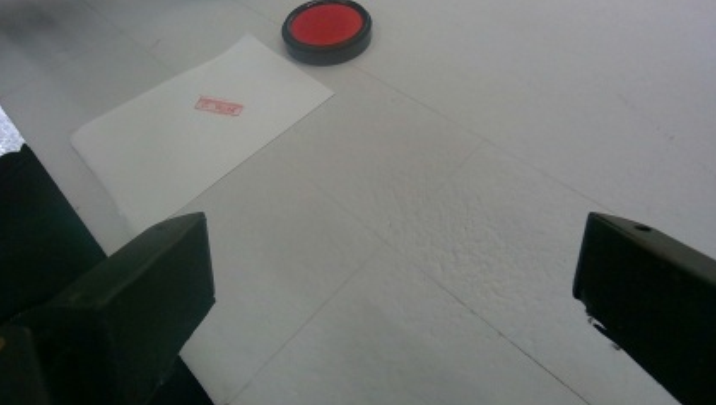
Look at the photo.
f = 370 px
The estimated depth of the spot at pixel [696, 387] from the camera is 6.3 cm.
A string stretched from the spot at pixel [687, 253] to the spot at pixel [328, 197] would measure 16.5 cm.
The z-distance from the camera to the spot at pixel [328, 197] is 21.3 cm.
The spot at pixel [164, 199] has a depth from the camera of 22.1 cm.
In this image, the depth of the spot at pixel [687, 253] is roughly 6.9 cm.
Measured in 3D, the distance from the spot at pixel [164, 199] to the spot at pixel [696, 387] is 23.6 cm.
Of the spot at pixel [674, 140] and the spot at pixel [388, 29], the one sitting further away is the spot at pixel [388, 29].
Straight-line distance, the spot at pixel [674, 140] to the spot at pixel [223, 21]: 33.7 cm.
